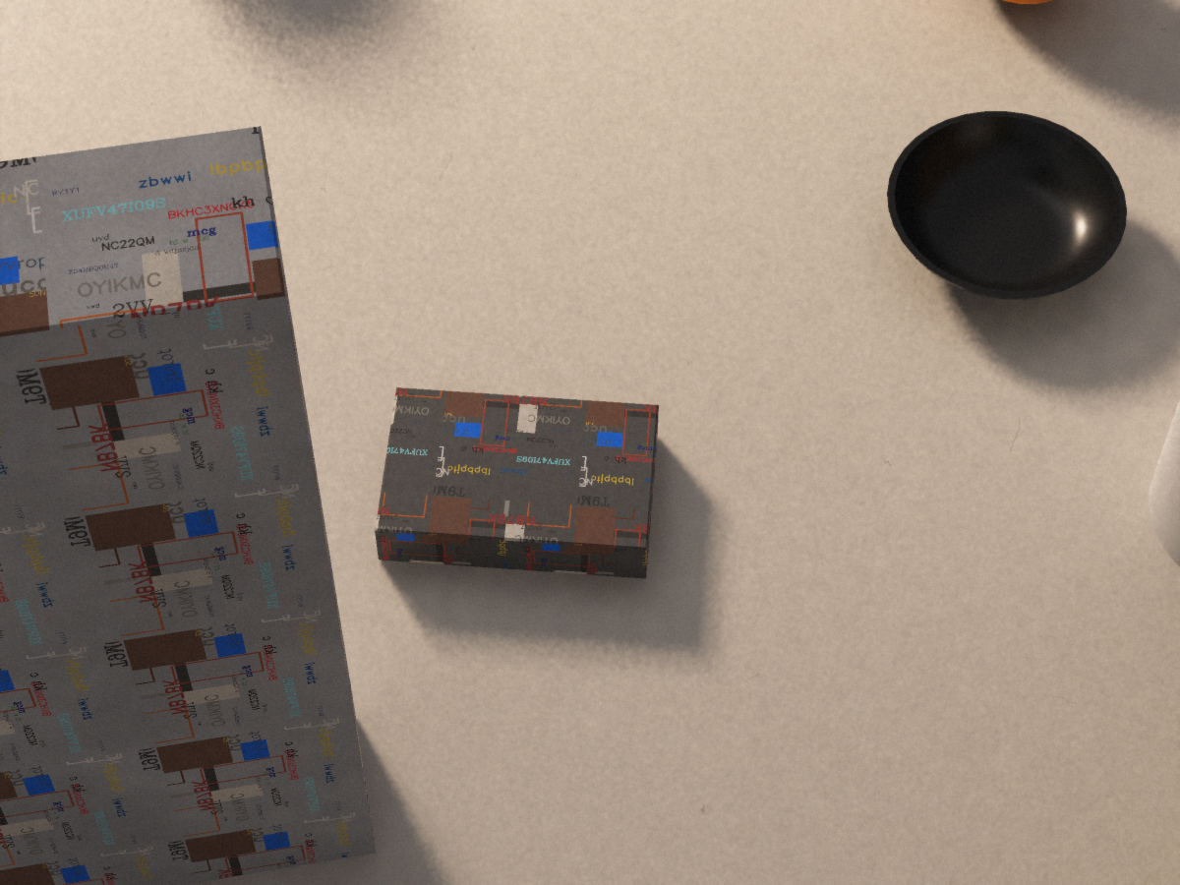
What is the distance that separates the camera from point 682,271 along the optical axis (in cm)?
101.6

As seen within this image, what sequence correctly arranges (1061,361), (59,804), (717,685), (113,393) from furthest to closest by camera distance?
(1061,361), (717,685), (59,804), (113,393)

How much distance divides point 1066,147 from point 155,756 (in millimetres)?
461

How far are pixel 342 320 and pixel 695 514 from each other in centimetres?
16.5

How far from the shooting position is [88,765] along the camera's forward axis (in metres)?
0.786

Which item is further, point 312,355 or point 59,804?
point 312,355

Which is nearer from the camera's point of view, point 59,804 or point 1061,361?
point 59,804

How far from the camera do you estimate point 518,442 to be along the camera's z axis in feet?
3.097

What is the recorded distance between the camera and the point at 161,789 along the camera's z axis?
80.7 centimetres

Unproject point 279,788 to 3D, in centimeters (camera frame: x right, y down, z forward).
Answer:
(-10.1, 11.2, 82.2)

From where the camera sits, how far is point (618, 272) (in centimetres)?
101.6

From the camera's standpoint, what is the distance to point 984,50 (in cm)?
108.2

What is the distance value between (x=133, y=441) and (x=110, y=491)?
0.91 inches

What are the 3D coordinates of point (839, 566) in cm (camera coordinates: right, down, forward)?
(9.2, 4.6, 94.0)

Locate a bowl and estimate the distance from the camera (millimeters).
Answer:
(1006,205), 1030 millimeters

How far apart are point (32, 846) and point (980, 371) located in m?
0.405

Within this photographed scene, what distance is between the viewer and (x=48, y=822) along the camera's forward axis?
2.665 ft

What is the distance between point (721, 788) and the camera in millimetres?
890
